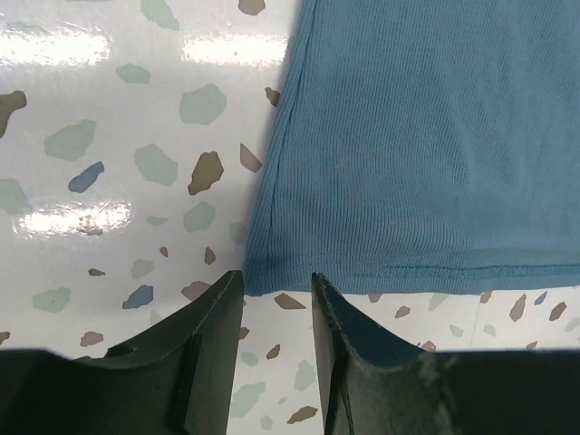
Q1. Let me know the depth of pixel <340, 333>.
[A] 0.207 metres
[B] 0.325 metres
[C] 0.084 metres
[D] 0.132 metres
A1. C

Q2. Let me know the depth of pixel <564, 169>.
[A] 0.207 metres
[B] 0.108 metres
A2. A

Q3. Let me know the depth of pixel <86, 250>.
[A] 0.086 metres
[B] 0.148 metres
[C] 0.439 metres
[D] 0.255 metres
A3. B

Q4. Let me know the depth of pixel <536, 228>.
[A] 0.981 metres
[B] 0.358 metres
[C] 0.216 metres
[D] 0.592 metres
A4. C

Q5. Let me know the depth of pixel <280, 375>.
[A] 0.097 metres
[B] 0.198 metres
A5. B

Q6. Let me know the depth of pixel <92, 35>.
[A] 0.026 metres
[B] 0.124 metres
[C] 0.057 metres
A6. B

